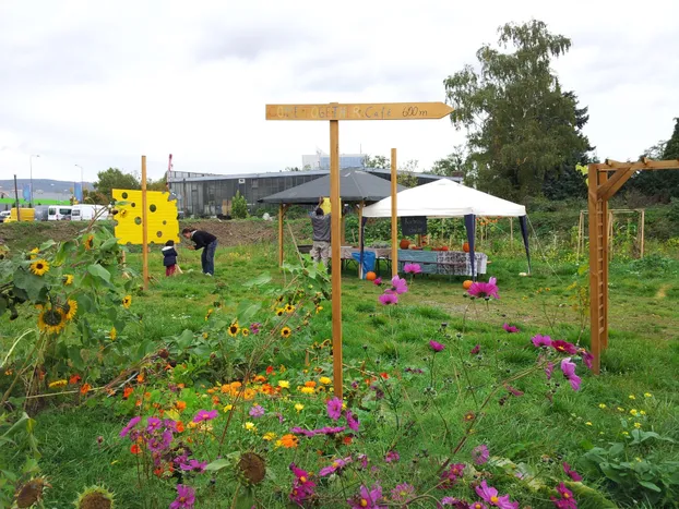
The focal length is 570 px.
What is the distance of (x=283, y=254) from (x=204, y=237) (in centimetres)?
341

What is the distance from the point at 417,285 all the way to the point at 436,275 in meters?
1.75

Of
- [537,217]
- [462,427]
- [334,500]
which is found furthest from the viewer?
[537,217]

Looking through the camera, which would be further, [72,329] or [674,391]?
[674,391]

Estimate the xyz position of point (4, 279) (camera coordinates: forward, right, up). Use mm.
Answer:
(2182, -1285, -96)

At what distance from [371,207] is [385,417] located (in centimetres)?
908

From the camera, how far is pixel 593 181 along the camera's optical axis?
4.71 m

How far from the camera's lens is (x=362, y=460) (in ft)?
6.65

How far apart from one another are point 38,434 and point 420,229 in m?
10.4

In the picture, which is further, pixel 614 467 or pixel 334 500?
pixel 614 467

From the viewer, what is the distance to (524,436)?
281 centimetres

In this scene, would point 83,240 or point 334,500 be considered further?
point 83,240

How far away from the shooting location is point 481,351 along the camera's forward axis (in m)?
4.88

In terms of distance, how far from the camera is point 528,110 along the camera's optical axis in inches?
1118

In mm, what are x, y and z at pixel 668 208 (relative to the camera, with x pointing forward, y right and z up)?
(21516, 12466, 1737)

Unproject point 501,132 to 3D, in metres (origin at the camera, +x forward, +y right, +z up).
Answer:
(28.45, 8.12, 6.12)

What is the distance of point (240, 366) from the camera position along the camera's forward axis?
415cm

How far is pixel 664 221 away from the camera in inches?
806

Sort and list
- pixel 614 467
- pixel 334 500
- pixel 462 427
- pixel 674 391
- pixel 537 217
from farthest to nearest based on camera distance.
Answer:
pixel 537 217
pixel 674 391
pixel 462 427
pixel 614 467
pixel 334 500

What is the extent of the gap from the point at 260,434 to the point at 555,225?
22.1 m

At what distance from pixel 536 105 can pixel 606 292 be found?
2550cm

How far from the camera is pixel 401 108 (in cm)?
313

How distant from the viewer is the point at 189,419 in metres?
3.01
